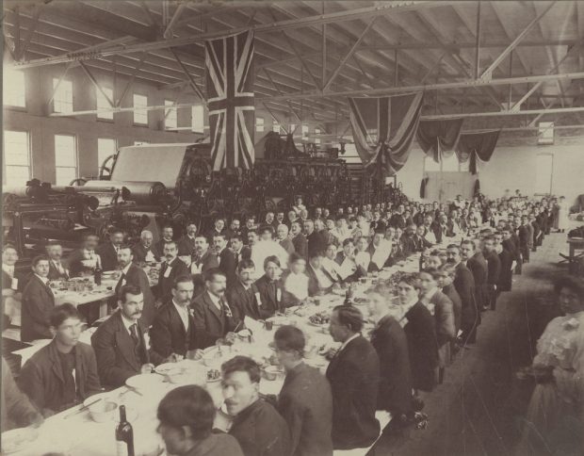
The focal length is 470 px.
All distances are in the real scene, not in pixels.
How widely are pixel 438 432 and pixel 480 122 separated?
17.7 metres

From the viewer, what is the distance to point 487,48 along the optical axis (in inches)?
363

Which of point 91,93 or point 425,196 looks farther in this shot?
point 425,196

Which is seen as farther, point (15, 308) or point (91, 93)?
point (91, 93)

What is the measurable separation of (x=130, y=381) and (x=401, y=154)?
5.85m

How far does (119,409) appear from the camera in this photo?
2.59 meters

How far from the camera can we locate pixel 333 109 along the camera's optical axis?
19766mm

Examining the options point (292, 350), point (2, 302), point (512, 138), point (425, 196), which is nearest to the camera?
point (2, 302)

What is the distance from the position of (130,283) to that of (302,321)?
1929 mm

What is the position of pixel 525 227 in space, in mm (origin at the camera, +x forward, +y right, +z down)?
(9422, 4672, -9)

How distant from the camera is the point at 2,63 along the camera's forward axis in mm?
2203

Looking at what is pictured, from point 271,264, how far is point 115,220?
234 cm

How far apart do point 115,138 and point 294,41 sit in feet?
13.7

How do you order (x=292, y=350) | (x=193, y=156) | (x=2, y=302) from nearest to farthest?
(x=2, y=302), (x=292, y=350), (x=193, y=156)

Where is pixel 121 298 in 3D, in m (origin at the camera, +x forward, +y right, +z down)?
(3.50, -1.26, 0.52)

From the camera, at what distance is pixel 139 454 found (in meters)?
2.34

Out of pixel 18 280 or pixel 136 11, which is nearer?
pixel 18 280

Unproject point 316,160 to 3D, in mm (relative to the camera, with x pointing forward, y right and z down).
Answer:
(14070, 747, -2015)

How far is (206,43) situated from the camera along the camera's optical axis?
595 cm

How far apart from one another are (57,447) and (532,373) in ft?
9.70

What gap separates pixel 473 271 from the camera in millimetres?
6270

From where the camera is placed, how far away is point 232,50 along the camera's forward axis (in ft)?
18.9

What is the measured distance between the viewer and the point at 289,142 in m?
13.0
